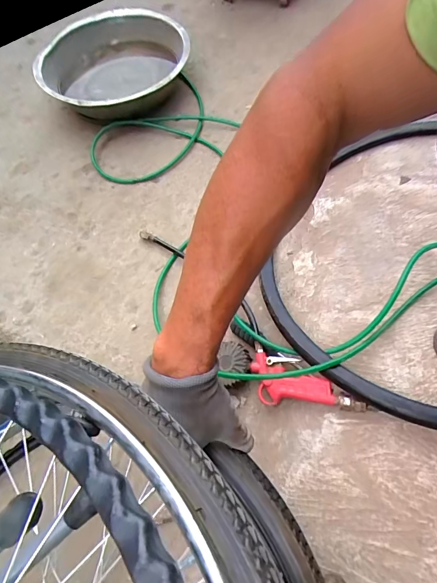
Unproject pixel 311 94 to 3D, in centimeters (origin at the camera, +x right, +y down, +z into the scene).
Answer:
(5.9, -12.4, 22.8)

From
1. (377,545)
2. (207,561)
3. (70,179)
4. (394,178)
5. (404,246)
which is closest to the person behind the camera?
(207,561)

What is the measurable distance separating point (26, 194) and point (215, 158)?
0.44 meters

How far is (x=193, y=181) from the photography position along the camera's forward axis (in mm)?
794

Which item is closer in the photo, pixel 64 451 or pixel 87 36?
pixel 64 451

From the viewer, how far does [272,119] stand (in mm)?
244

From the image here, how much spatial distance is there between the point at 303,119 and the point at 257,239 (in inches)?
3.42

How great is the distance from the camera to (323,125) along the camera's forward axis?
0.768 ft

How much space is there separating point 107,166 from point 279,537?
2.583 ft

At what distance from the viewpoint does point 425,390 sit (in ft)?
1.57

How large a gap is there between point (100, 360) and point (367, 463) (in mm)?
431

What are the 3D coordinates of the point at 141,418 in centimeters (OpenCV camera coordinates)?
(-5.1, 8.5, 24.1)

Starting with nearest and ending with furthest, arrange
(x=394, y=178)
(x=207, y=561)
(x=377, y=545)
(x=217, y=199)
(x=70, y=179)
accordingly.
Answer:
(x=207, y=561) < (x=217, y=199) < (x=377, y=545) < (x=394, y=178) < (x=70, y=179)

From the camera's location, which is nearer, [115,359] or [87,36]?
[115,359]

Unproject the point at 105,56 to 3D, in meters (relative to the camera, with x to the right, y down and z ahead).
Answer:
(-0.317, -0.656, 1.007)

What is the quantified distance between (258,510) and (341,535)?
15.9 centimetres

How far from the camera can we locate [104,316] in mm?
658

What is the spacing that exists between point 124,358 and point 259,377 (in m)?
0.25

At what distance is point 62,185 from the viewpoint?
813 millimetres

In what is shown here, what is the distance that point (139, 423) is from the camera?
9.45 inches

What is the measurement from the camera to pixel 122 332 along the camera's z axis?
640 mm

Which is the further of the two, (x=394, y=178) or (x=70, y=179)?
(x=70, y=179)

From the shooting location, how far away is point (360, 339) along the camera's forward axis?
1.695ft
